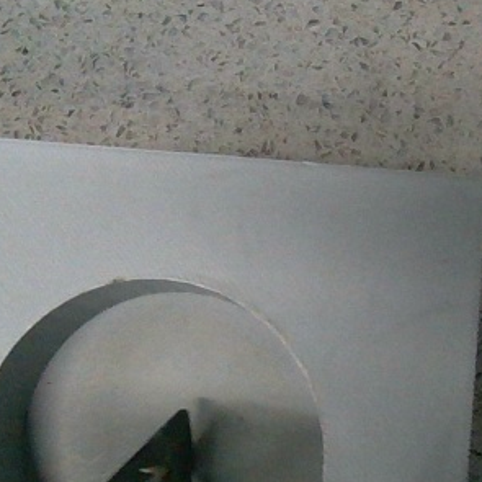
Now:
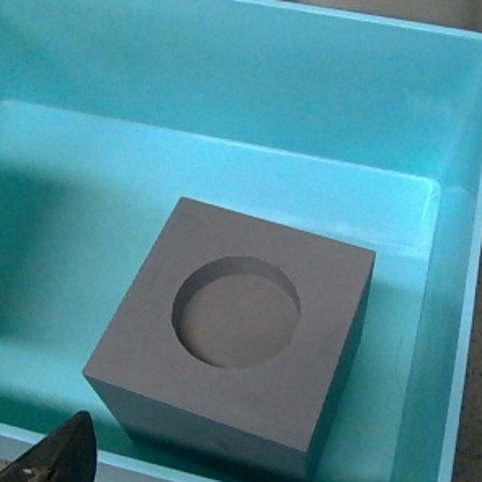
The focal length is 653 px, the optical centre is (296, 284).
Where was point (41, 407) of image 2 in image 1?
out of view
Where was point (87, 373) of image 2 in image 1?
out of view
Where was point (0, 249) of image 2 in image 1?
out of view
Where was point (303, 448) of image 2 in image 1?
out of view
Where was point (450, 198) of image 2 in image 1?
out of view
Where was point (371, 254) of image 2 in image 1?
out of view
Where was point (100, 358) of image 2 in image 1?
out of view
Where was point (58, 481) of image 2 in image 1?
on the gripper
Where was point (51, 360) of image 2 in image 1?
out of view
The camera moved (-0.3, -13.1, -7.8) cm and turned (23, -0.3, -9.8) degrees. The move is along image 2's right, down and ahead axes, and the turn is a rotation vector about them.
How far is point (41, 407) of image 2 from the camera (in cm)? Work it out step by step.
In image 1: out of view, so can't triangulate
Depth by eye ≈ 32.0 cm
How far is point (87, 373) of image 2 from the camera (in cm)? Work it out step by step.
In image 1: out of view, so can't triangulate
Depth by eye ≈ 24.2 cm
